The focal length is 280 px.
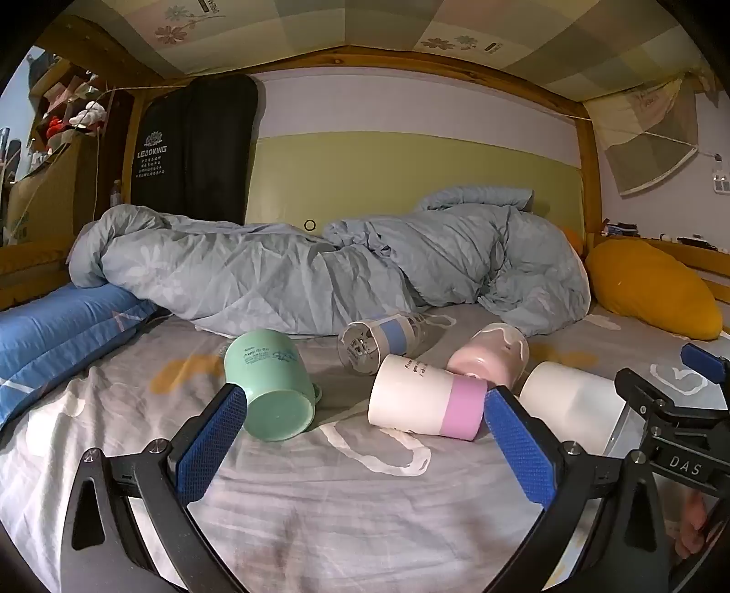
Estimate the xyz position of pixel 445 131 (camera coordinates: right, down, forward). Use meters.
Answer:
(0.308, -0.652, 0.879)

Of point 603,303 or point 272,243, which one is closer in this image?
point 272,243

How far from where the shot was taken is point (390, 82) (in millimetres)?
812

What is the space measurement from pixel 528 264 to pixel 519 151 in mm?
581

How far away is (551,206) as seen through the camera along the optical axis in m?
0.976

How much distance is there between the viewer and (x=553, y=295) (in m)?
0.552

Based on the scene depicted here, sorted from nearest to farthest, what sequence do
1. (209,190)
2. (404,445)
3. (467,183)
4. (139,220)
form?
(404,445), (139,220), (209,190), (467,183)

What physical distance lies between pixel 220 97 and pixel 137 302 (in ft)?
2.495

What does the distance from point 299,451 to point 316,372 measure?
0.548 ft

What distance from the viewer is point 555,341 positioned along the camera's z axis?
0.444 meters

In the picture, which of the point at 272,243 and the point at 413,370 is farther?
the point at 272,243

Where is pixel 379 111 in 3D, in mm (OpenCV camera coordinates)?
(58, -705, 844)

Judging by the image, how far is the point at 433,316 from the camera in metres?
0.600

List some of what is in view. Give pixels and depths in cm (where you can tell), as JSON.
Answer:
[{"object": "pink band", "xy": [463, 408]}, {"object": "blue pillow", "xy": [59, 333]}, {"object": "grey bed sheet", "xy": [346, 493], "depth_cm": 18.2}, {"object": "orange cushion", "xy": [652, 288]}, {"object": "blue band", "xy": [394, 335]}, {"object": "mint green mug", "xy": [269, 383], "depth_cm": 22.7}]

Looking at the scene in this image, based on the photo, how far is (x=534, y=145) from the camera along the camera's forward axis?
0.905 m

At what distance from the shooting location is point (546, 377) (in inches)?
8.80

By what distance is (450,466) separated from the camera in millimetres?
208

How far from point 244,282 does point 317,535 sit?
0.434m
